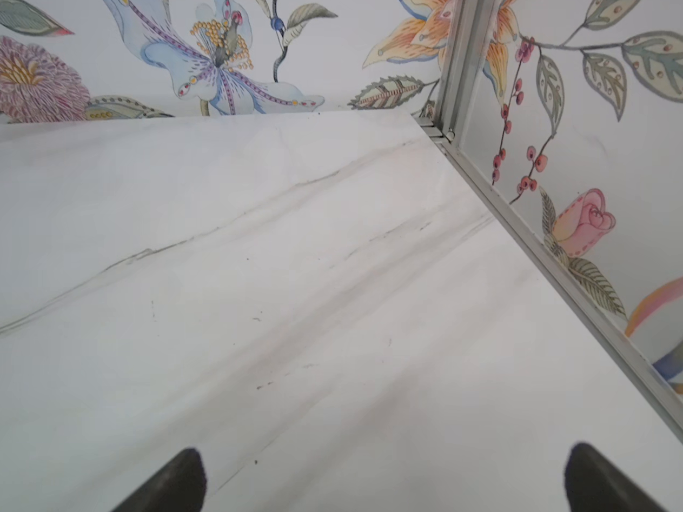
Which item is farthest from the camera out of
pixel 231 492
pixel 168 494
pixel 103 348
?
pixel 103 348

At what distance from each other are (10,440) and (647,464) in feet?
1.030

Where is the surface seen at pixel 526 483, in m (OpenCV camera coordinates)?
(0.092, 0.105, 0.166)

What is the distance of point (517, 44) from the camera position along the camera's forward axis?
0.383 m

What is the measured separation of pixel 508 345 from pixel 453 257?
0.081 meters

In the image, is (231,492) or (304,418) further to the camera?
(304,418)

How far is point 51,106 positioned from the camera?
0.416 meters

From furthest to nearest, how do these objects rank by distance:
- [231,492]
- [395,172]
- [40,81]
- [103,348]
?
1. [40,81]
2. [395,172]
3. [103,348]
4. [231,492]

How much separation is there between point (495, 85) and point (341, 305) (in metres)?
0.343

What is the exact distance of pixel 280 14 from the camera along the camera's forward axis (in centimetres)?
40.8

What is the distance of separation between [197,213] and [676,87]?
369mm

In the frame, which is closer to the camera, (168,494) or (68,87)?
(168,494)

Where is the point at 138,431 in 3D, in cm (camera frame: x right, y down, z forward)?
(-9.7, 8.0, 18.5)

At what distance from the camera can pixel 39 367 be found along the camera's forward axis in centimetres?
21.0

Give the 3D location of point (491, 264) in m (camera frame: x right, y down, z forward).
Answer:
(0.120, 0.006, 0.276)

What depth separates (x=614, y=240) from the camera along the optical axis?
11.45 inches

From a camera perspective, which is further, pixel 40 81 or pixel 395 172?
pixel 40 81

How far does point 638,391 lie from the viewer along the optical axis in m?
0.200

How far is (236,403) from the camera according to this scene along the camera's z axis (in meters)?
0.196

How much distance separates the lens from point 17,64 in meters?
0.390

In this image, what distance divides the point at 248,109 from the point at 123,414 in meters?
0.359

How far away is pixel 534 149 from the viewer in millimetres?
373

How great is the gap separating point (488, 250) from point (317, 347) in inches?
6.32
